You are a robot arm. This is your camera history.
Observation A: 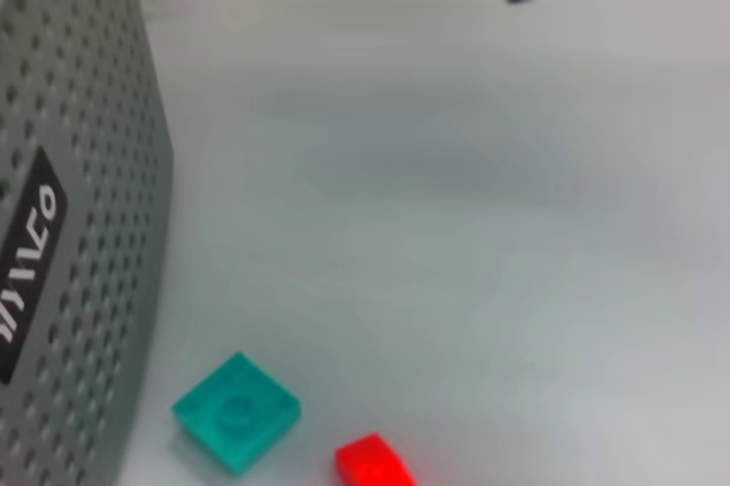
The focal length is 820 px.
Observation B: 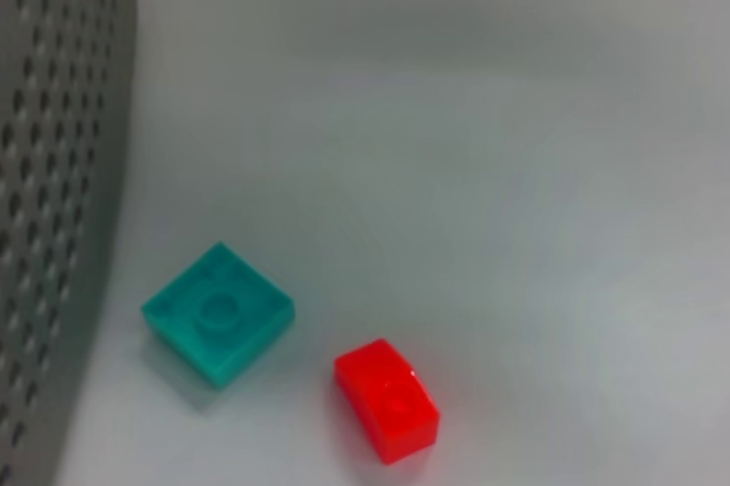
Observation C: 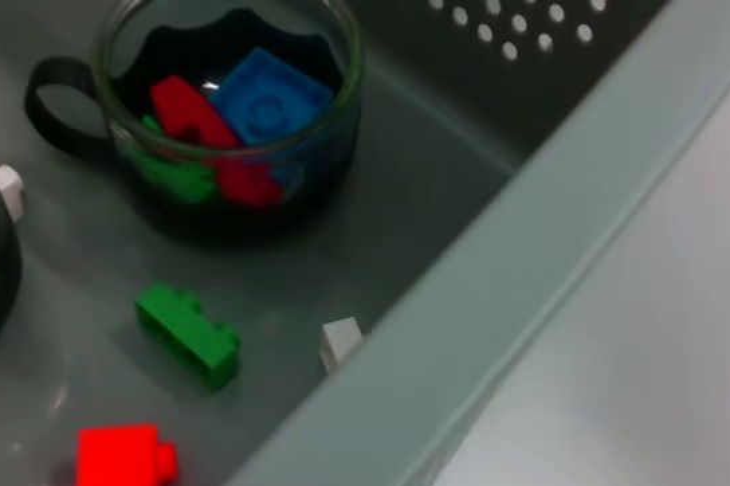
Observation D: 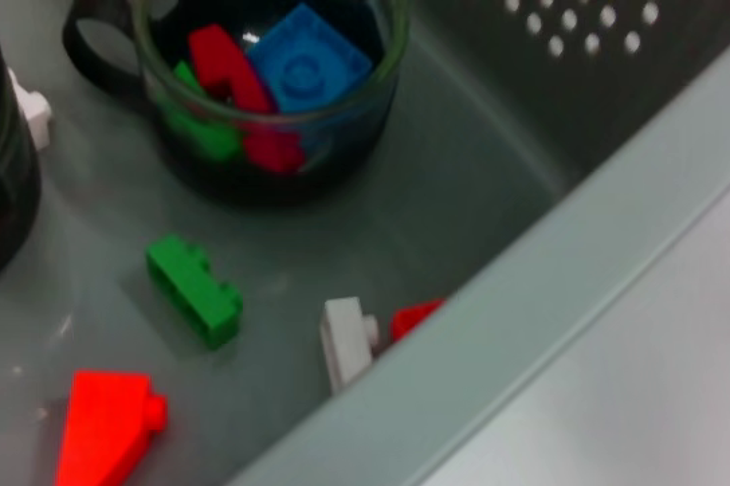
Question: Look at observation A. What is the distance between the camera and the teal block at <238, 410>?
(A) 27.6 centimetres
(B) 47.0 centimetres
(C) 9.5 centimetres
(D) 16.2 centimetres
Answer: A

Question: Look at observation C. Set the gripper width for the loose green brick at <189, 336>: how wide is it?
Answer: 1.3 centimetres.

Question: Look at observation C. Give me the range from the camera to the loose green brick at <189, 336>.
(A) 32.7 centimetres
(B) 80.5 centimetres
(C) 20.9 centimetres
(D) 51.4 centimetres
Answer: C

